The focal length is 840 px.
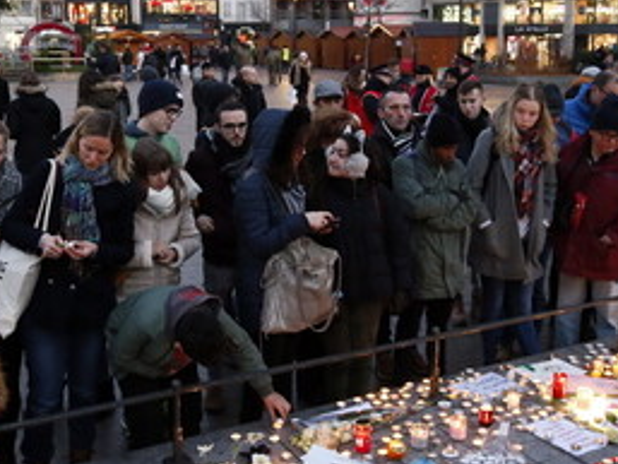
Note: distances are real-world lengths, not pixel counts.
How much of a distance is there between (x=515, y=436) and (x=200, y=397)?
1.86 m

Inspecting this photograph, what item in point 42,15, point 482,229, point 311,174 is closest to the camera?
point 311,174

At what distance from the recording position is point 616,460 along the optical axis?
181 inches

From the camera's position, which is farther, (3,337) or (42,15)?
(42,15)

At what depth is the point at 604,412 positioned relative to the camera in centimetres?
504

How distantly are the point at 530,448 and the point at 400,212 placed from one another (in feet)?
5.28

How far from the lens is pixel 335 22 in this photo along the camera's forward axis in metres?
76.1

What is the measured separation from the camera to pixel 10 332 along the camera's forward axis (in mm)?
4413

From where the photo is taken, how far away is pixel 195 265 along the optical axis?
9421 mm

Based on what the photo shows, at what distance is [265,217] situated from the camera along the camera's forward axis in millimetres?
5047

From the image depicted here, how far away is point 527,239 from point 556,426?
1873 mm

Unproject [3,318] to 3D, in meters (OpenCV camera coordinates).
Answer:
(-1.59, 0.44, 4.39)

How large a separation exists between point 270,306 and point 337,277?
18.1 inches

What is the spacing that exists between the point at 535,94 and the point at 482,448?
9.42 feet

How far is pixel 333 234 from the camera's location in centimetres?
521

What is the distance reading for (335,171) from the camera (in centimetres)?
512

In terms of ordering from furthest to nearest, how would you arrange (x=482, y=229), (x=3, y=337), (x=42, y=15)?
1. (x=42, y=15)
2. (x=482, y=229)
3. (x=3, y=337)

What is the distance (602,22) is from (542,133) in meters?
44.8

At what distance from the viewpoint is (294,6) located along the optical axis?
7469 centimetres

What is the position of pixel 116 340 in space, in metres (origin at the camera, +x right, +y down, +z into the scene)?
(-1.02, 0.57, 4.50)

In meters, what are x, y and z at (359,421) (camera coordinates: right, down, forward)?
(0.29, 1.06, 4.84)

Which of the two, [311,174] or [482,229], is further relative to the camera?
[482,229]

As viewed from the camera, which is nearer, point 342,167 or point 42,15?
point 342,167
